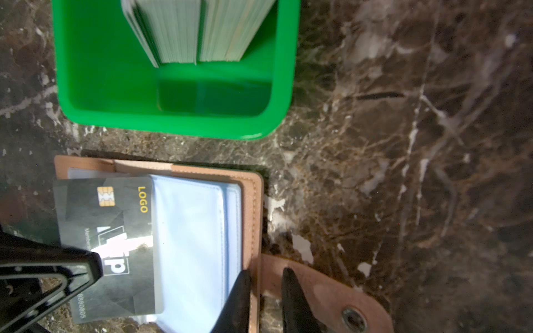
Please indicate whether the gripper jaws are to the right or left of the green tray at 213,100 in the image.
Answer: Right
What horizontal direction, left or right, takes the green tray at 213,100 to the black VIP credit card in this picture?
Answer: Left
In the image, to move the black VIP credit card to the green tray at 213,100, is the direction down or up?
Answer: Up
